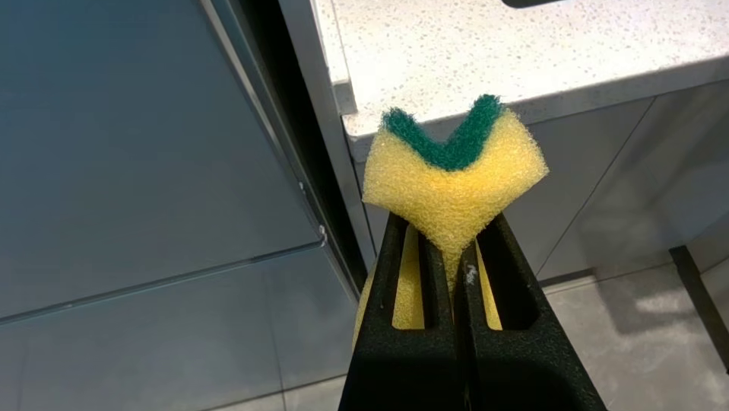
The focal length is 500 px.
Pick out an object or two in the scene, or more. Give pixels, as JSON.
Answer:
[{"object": "yellow-and-green sponge", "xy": [453, 175]}]

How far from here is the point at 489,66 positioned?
42.2 cm

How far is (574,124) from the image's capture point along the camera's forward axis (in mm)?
466

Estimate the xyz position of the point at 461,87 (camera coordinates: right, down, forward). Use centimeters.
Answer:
(8.4, -10.0, 41.6)

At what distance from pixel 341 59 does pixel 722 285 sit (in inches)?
39.71

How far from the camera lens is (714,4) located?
1.403 feet

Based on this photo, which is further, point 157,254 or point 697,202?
point 697,202

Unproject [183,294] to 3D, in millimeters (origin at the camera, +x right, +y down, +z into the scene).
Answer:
(-181, 91, 520)

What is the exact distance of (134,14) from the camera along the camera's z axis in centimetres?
23.4

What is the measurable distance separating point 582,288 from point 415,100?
823mm

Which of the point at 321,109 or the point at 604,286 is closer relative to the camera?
the point at 321,109

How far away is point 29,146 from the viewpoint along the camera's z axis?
0.296m

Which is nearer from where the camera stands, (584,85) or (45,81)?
(45,81)

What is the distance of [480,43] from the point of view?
1.424 ft

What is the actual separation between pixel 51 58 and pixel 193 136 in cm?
8.5

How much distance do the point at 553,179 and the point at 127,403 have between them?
31.09 inches

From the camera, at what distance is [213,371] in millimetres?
816

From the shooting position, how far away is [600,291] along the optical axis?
1.050m
